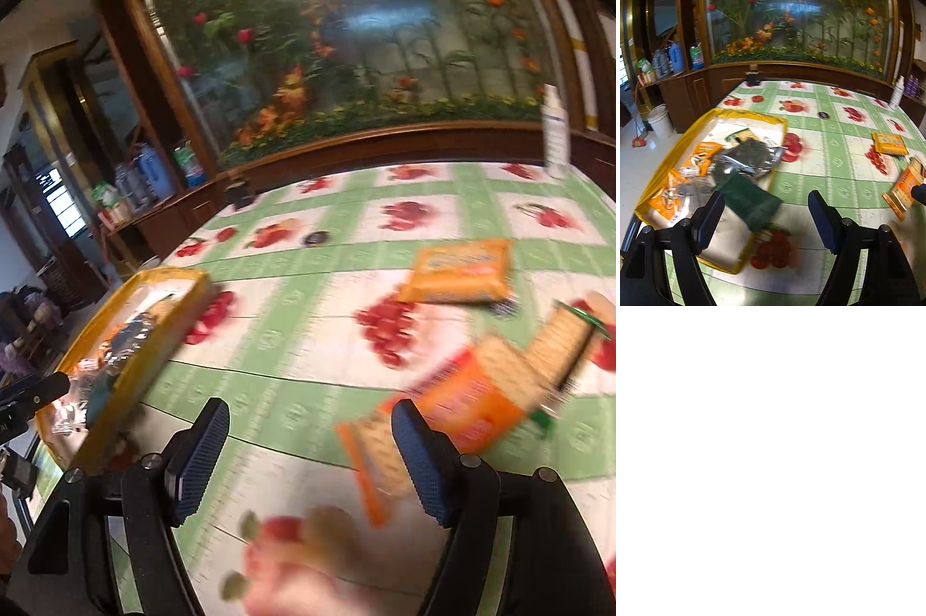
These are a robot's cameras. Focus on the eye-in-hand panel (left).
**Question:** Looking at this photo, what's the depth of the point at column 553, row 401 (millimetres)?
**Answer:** 117

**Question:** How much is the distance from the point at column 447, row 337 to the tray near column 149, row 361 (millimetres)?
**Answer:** 285

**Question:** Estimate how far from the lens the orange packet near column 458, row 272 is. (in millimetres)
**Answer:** 207

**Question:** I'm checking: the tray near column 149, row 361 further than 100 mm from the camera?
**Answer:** Yes.

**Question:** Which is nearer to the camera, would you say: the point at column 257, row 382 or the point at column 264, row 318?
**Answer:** point at column 257, row 382

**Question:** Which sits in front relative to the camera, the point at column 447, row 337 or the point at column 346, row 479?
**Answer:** point at column 346, row 479

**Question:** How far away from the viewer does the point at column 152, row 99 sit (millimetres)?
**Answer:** 1169

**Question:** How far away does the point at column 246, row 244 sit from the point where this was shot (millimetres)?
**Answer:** 461

